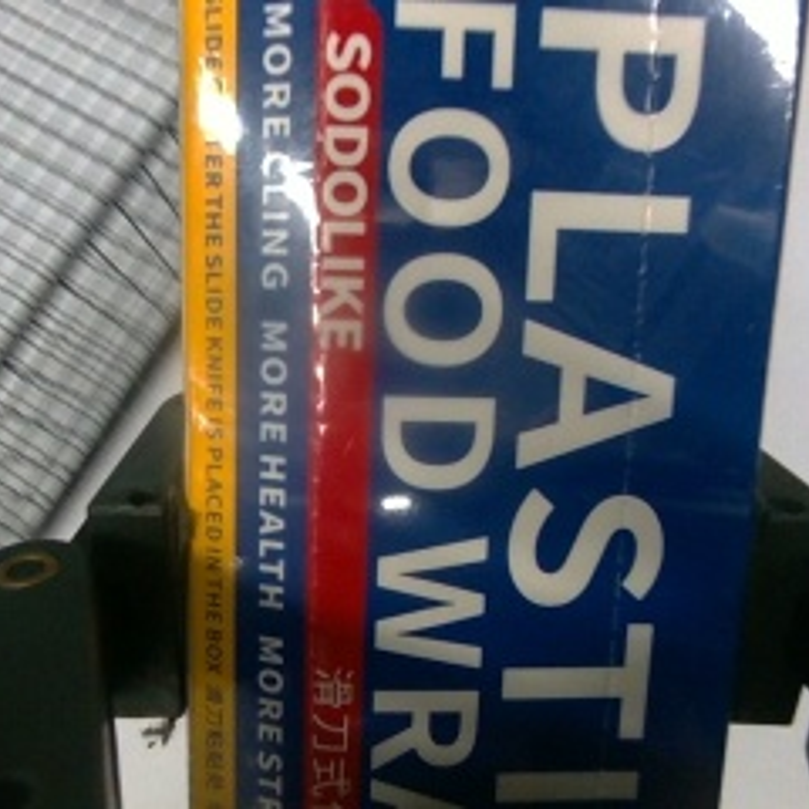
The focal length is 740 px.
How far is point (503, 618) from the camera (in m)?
0.061
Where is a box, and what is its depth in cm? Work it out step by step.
Pixel: (487, 173)
Endpoints: (190, 404), (760, 404)
Size in the image = 760 - 190 = 570 px
Physical size ≈ 4.6 cm
Depth = focal length × physical size / size in the image = 740 × 4.6 / 570 = 6.0 cm
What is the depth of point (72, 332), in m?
0.292
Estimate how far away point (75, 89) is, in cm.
30.6
